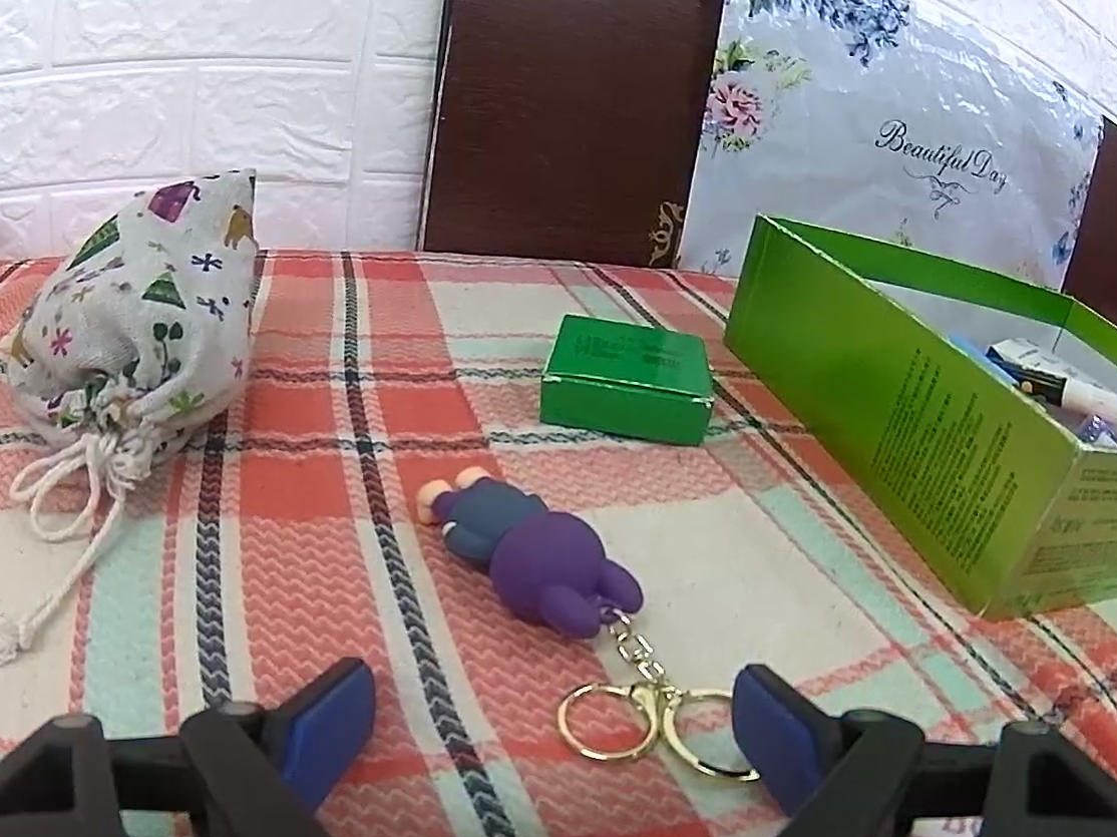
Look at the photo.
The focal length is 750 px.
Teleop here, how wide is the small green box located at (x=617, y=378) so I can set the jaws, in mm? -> 58 mm
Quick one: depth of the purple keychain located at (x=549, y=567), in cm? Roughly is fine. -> 17 cm
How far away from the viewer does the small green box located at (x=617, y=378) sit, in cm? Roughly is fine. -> 25 cm
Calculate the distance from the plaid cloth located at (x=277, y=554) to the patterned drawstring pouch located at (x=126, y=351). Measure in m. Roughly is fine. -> 0.07 m
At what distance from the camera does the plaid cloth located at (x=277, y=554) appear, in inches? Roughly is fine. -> 7 in
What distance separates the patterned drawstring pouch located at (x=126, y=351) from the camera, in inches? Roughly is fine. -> 7 in
